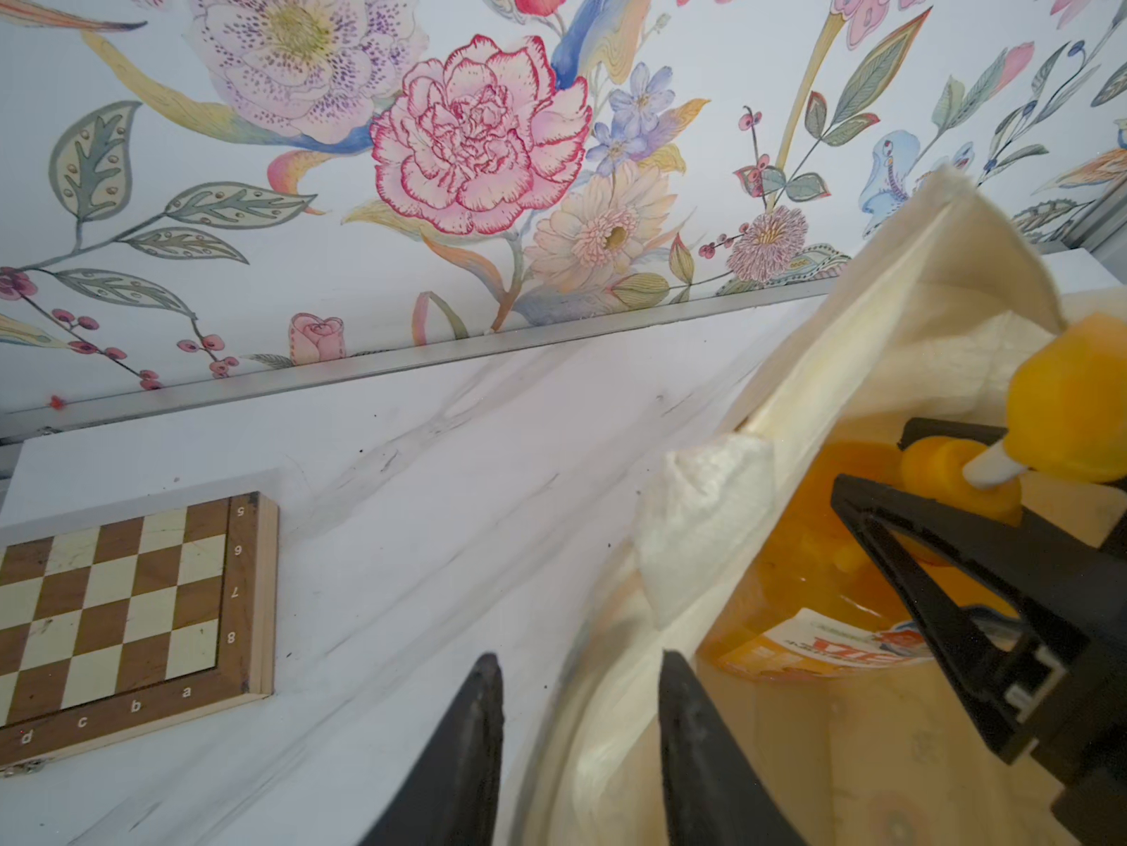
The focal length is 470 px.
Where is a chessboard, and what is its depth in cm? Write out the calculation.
Location: (93, 636)
Opposite edges: (68, 533), (114, 741)
Apparent size = √((114 - 68)² + (741 - 533)²) = 213 px
Real size ≈ 12.9 cm
Distance from the camera = focal length · real size / apparent size = 470 · 12.9 / 213 = 28.5 cm
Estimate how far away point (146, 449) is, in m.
0.370
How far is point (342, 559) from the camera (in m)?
0.342
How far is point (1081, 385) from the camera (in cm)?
10.4
